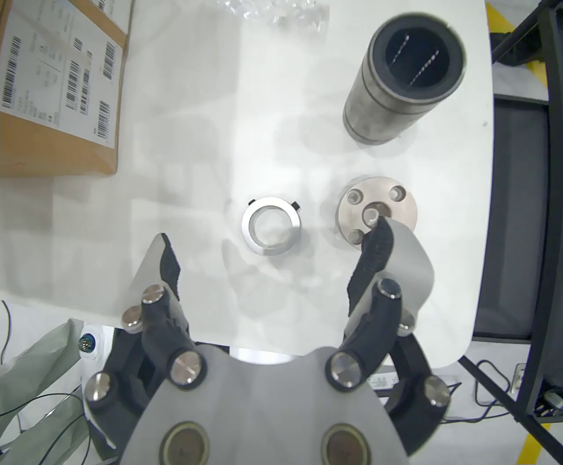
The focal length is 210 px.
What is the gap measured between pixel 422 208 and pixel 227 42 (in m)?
0.224

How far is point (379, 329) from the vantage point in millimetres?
67

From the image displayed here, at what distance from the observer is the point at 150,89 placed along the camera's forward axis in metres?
0.197

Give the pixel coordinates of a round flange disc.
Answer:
[378, 212]

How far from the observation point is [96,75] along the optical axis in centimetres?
17.0

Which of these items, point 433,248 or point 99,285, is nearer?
point 433,248

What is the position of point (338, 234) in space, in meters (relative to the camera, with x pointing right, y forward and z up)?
(0.055, 0.179, -0.009)

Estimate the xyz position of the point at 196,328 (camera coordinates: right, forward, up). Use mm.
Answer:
(-78, 206, -103)

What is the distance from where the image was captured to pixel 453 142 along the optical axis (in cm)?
15.9

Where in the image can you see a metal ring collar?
[271,226]

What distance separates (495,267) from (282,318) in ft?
2.708

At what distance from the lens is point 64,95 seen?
0.147 metres

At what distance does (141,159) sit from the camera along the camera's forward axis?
0.668 feet

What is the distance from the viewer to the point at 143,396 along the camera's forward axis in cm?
6.5

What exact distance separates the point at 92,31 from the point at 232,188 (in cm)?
17.9

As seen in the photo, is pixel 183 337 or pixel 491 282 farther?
pixel 491 282

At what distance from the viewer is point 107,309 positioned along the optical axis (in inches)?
8.70

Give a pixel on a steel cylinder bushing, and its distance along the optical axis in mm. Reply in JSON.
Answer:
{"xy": [403, 75], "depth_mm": 133}

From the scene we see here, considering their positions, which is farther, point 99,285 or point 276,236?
point 99,285

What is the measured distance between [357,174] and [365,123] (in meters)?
0.043
